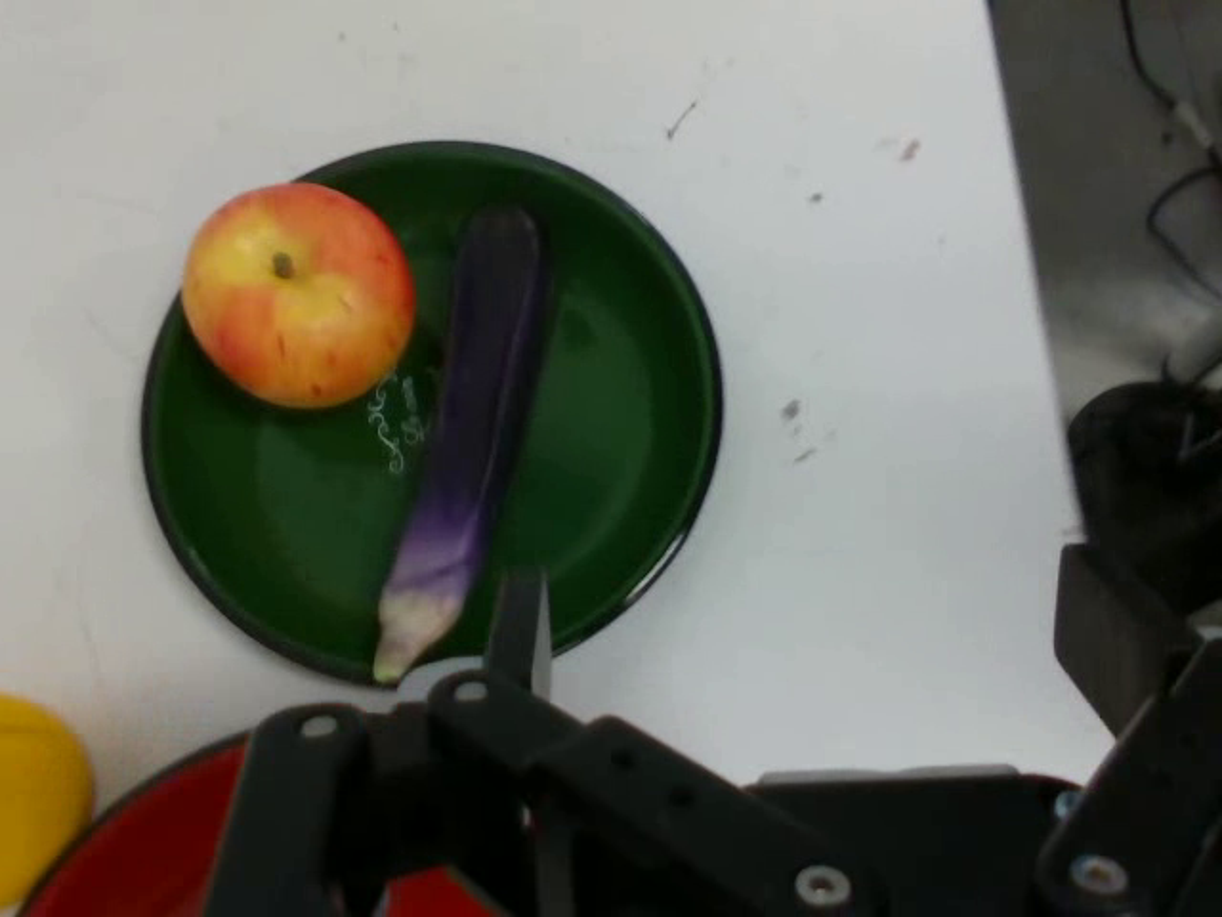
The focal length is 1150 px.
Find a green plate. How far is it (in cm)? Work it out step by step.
Location: (621, 409)
Edges: (143, 456), (717, 356)
Size in the image = √((717 − 143)² + (456 − 356)²) = 583 px
True size ≈ 21.9 cm
Depth = focal length × true size / size in the image = 1150 × 21.9 / 583 = 43.2 cm
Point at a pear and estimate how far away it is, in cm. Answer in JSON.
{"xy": [29, 791], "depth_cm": 38.6}
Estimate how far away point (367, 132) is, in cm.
51.6
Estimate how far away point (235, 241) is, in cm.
41.4
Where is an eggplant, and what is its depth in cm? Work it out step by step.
Location: (468, 461)
Edges: (419, 662), (522, 210)
Size in the image = √((522 − 419)² + (662 − 210)²) = 464 px
True size ≈ 18.1 cm
Depth = focal length × true size / size in the image = 1150 × 18.1 / 464 = 44.9 cm
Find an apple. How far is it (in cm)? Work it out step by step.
Location: (296, 291)
Edges: (182, 296), (413, 296)
Size in the image = 413 − 182 = 231 px
True size ≈ 8.1 cm
Depth = focal length × true size / size in the image = 1150 × 8.1 / 231 = 40.3 cm
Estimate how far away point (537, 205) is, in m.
0.472
